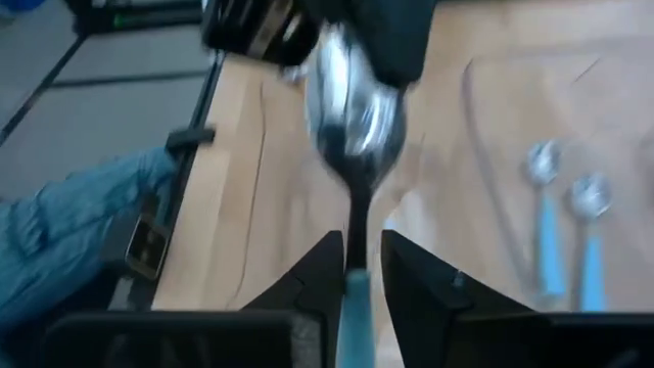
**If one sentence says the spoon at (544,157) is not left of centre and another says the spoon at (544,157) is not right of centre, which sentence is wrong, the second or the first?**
the second

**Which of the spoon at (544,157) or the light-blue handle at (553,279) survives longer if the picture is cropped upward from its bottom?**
the spoon

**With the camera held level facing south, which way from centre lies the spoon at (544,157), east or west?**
west

